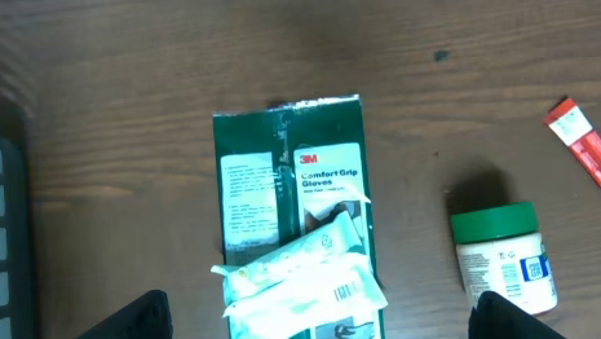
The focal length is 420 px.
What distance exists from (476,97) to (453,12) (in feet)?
0.291

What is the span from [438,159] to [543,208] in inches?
4.09

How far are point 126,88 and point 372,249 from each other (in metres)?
0.282

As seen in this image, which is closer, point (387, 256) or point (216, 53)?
point (387, 256)

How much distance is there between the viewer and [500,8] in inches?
15.74

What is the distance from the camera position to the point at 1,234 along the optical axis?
351 millimetres

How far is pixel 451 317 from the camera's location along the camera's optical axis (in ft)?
1.197

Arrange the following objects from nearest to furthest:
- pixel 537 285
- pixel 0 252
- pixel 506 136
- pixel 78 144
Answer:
pixel 537 285, pixel 0 252, pixel 506 136, pixel 78 144

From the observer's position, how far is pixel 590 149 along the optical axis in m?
0.368

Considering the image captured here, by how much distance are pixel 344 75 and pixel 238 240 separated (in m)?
0.183

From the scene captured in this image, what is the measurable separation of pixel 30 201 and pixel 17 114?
0.088 metres

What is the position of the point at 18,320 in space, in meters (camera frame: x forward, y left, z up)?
(0.357, 0.235, -0.126)

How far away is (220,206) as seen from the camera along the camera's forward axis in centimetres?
38.6

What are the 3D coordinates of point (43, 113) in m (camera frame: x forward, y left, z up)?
(0.419, 0.252, 0.055)

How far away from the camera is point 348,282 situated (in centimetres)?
34.9

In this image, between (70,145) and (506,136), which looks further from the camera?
(70,145)

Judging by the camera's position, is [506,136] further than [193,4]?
No

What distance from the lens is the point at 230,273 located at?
34.2 cm

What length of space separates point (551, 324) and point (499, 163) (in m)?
0.147

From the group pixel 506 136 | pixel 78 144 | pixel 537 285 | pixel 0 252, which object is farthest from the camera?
pixel 78 144

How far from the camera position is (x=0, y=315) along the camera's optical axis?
1.103ft

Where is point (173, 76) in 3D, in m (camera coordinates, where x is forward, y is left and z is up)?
(0.414, 0.123, 0.090)

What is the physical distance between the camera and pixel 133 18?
42.7 cm
